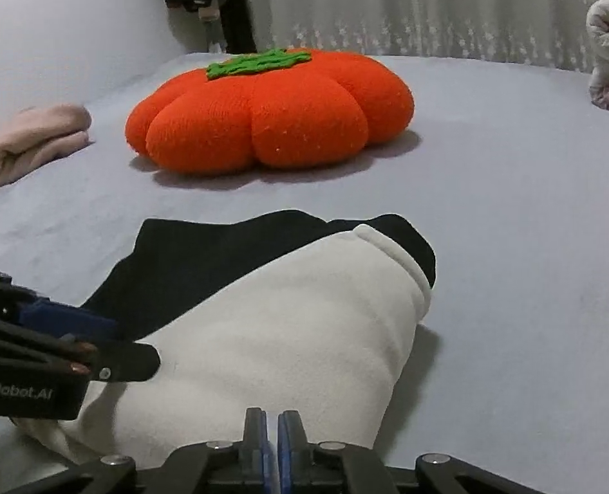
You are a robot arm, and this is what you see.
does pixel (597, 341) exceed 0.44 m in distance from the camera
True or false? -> false
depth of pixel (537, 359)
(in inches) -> The depth is 9.6 in.
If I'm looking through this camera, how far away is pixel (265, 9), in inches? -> It's roughly 97.4 in from the lens.
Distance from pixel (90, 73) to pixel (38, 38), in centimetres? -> About 34.7 cm apart.
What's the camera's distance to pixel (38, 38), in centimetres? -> Roughly 174.4 cm.
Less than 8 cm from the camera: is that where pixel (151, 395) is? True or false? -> false
